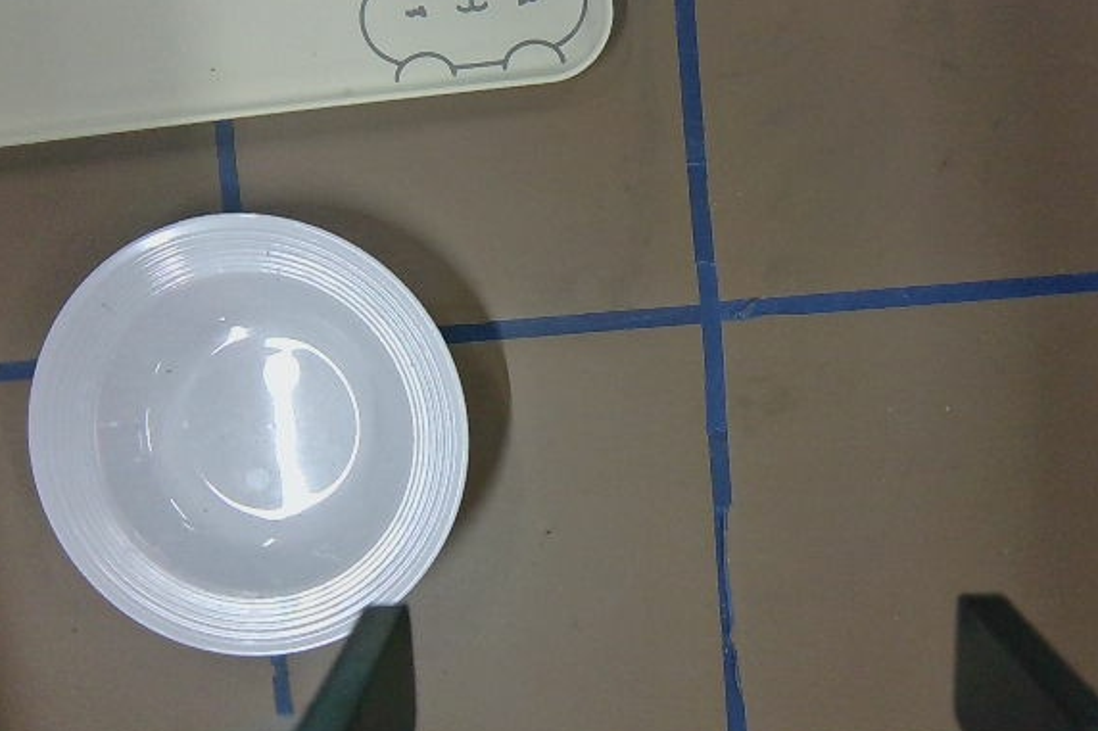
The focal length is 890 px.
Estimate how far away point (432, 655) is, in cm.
48.9
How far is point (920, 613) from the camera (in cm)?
47.6
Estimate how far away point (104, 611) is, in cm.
49.5
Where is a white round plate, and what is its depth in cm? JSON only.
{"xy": [248, 421], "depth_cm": 47.6}
